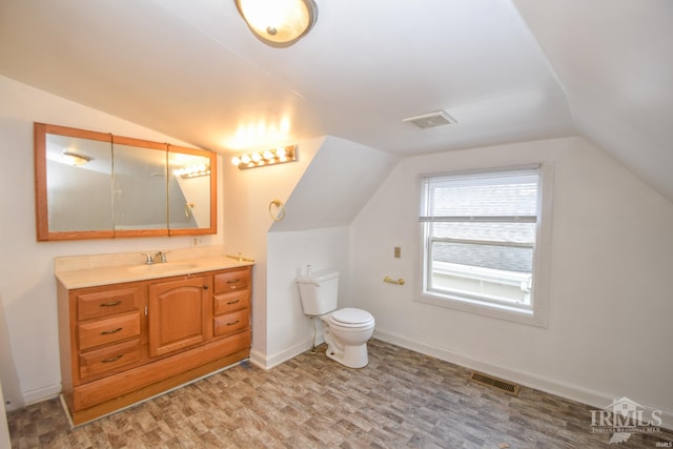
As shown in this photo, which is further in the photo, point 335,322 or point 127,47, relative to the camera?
point 335,322

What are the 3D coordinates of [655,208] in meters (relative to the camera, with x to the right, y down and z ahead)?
(2.11, -0.10, 1.89)

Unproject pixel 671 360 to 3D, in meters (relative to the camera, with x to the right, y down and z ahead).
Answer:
(2.18, 0.88, 1.86)

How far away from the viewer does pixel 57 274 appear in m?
2.08

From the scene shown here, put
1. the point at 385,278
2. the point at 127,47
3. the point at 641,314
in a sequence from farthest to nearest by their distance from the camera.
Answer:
the point at 385,278 > the point at 641,314 > the point at 127,47

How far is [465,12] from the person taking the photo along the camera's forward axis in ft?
3.28

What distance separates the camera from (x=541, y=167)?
2248 millimetres

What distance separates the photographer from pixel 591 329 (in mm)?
2098

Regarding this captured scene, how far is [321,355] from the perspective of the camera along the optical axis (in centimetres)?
282

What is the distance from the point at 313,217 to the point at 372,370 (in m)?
1.50

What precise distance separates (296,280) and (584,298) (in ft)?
7.69

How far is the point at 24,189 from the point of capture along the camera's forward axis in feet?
6.57

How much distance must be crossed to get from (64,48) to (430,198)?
2.82m

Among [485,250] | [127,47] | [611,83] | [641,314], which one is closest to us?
[611,83]

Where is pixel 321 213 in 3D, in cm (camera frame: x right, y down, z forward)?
(-15, -11, 286)

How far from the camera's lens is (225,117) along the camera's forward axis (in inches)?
80.8

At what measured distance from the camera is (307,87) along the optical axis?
5.16ft

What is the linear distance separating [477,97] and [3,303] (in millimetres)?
3282

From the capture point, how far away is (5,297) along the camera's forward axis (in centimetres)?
195

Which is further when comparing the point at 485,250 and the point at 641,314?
the point at 485,250

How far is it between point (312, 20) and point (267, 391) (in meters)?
2.41

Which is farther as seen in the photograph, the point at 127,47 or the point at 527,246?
the point at 527,246

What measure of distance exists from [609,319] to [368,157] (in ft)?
7.12
